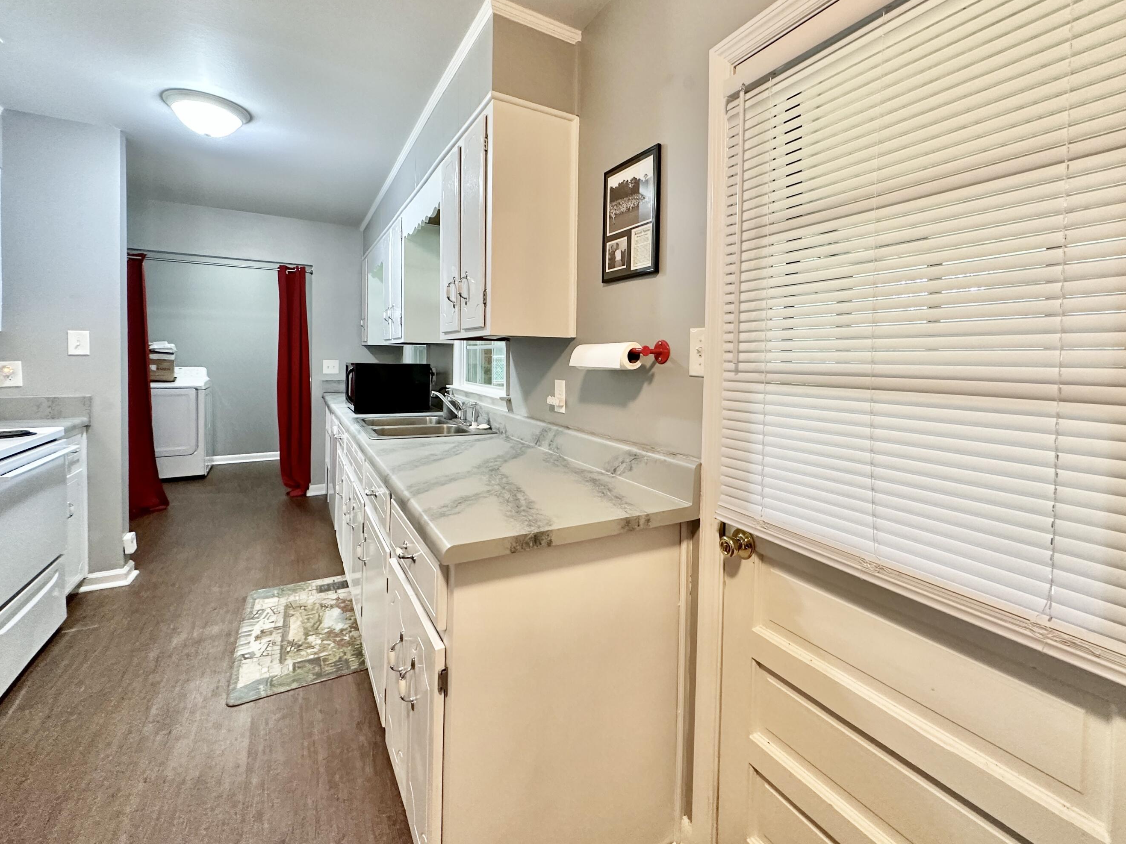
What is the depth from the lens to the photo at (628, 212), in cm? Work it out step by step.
Edges: (634, 155), (632, 278)
Actual size across the view ~ 36.5 cm
Apparent size = sqrt((634 - 632)**2 + (278 - 155)**2) = 123 px
Focal length ~ 520 px
Depth = focal length * actual size / apparent size = 520 * 36.5 / 123 = 154.3 cm
